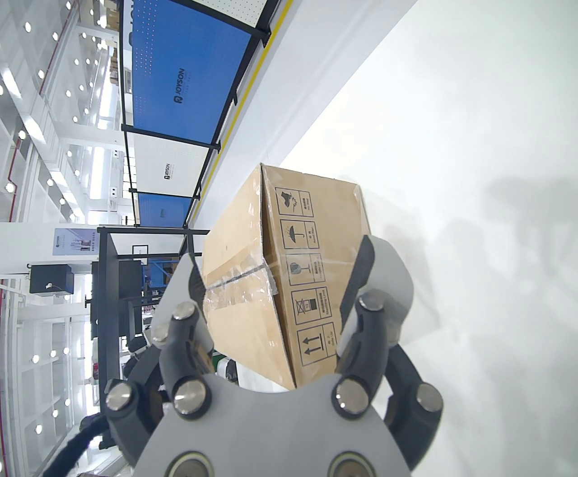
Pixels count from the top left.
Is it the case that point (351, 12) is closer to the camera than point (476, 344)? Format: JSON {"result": false}
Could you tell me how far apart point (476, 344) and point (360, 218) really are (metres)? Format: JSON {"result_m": 0.189}
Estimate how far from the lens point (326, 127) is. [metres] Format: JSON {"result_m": 0.382}
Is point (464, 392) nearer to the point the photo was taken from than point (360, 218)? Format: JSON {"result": true}
